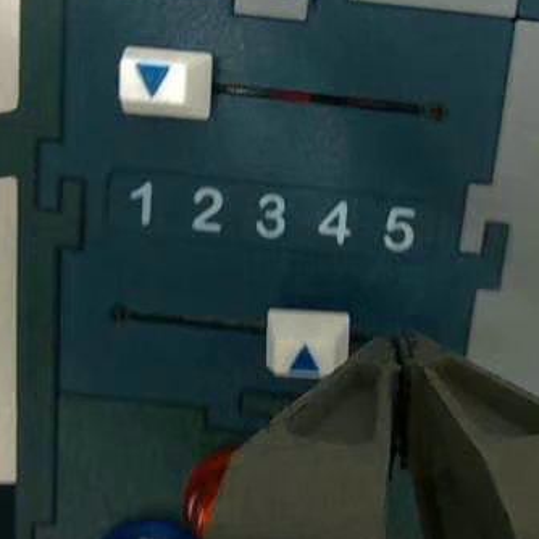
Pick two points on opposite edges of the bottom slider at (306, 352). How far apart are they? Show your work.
Physical size ≈ 1.6 cm
Endpoints: (305, 378), (309, 310)
Size in the image = √((309 - 305)² + (378 - 310)²) = 68 px
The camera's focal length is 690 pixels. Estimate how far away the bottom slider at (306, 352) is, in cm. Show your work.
Depth = focal length × physical size / size in the image = 690 × 1.6 / 68 = 16.2 cm
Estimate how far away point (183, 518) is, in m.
0.177
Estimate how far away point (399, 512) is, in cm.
17.7
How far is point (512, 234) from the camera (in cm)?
16.3
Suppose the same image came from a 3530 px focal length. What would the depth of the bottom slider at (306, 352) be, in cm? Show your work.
Depth = focal length × physical size / size in the image = 3530 × 1.6 / 68 = 83.1 cm
